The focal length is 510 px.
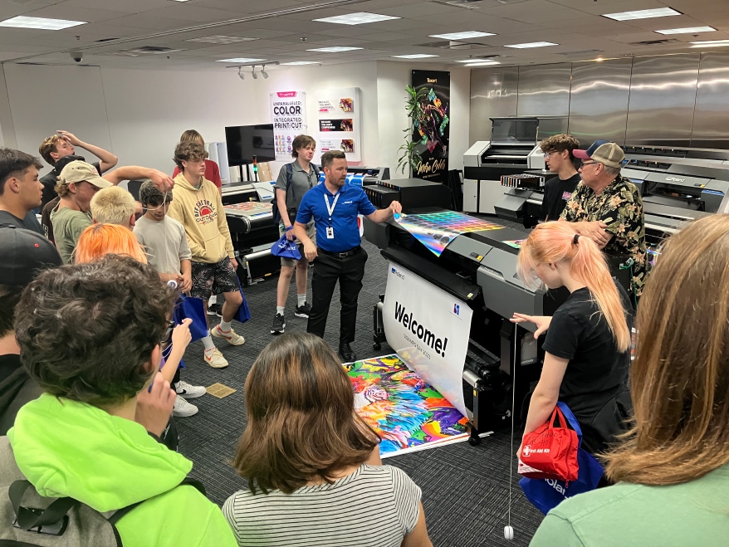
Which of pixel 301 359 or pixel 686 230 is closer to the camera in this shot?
pixel 686 230

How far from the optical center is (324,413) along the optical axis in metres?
1.22

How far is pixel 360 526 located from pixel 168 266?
2.58 metres

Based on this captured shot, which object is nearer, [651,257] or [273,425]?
[273,425]

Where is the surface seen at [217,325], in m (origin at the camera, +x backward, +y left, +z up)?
(-4.39, 1.26, -0.45)

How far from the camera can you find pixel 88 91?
8.91m

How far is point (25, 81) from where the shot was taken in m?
8.12

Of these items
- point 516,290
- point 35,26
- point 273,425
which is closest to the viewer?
point 273,425

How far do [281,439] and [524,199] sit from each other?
743 centimetres

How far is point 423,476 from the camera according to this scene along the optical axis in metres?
2.66

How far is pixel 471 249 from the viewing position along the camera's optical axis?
2.85 m

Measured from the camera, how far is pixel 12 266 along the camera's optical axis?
1.58 meters

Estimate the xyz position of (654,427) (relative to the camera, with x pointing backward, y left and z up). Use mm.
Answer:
(-661, -375, -200)

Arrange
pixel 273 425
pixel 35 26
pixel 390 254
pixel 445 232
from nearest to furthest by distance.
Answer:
1. pixel 273 425
2. pixel 445 232
3. pixel 390 254
4. pixel 35 26

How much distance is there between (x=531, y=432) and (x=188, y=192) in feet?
9.37

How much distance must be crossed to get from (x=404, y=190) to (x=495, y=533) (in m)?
2.43

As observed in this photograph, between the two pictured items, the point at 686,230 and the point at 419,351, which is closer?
the point at 686,230

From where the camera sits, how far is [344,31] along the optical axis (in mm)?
5492

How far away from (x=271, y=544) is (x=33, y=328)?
0.67 metres

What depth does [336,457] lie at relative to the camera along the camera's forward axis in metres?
1.17

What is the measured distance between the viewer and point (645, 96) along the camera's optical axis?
28.4 ft

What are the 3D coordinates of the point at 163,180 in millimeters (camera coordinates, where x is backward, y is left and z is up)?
(-3135, 1236, 571)

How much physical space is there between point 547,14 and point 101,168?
4.16 m
